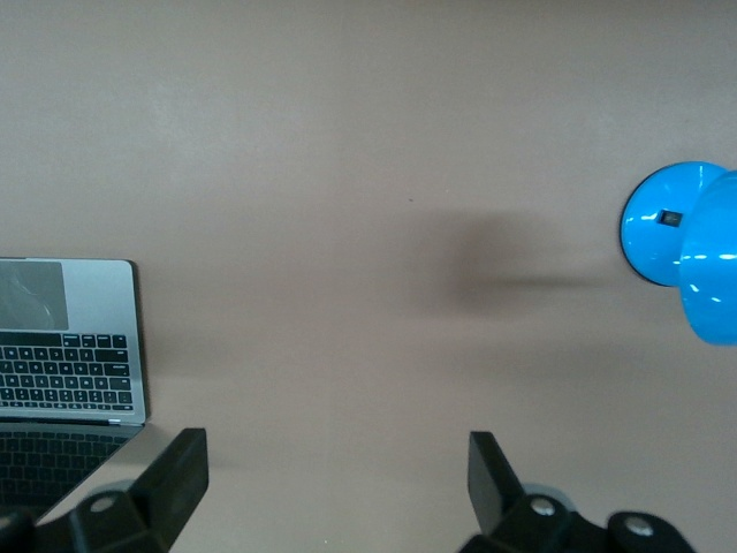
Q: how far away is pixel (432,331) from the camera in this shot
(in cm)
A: 53.4 cm
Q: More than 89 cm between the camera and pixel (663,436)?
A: No
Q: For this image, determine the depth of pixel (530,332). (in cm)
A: 53.2 cm
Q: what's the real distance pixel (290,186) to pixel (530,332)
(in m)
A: 0.330 m
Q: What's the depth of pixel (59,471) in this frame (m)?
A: 0.459 m
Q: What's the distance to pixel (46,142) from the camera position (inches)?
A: 19.9 in
